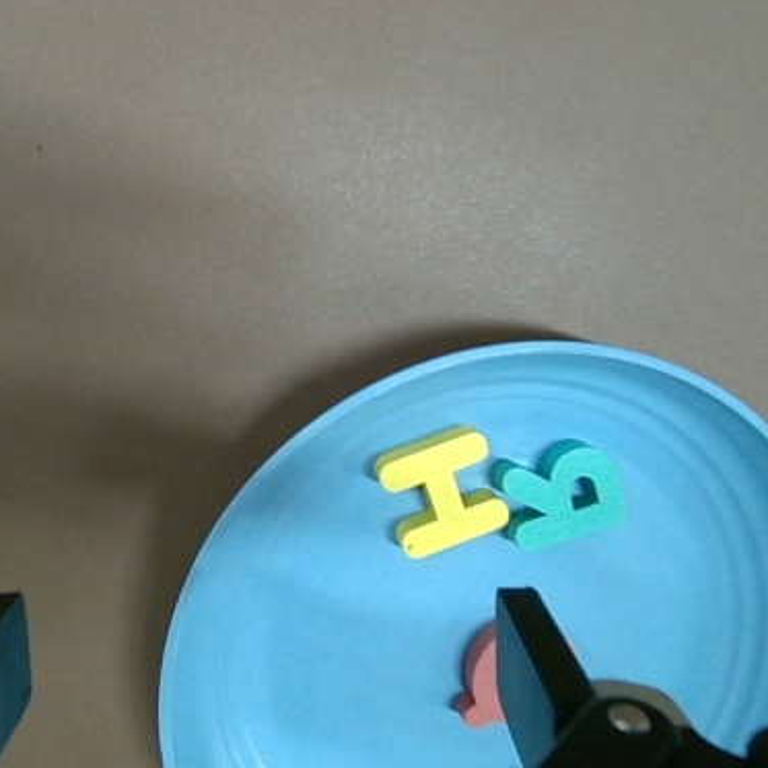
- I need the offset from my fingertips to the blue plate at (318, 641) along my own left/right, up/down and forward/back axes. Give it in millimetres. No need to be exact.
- 12 millimetres right / 42 millimetres down / 58 millimetres forward.
